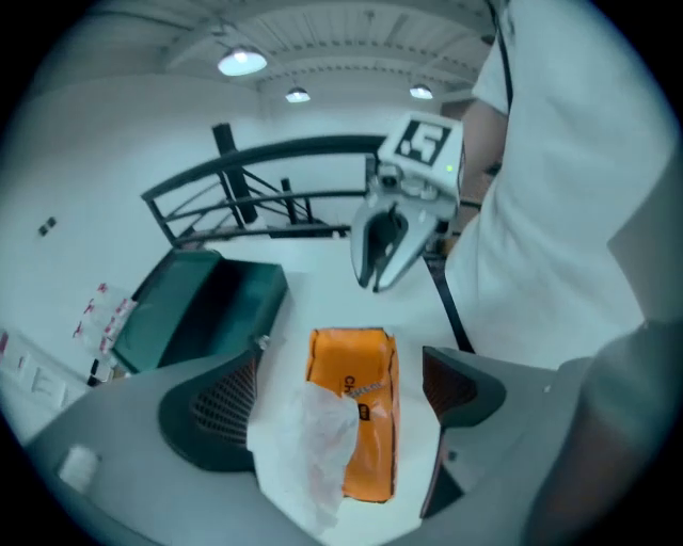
the surface at <383, 223> distance from the surface at <400, 265>	5.5 centimeters
the surface at <383, 223> range from camera	16.6 centimeters
camera depth of the surface at <391, 277>	13.8 centimeters
the surface at <421, 230> depth	13.4 centimeters
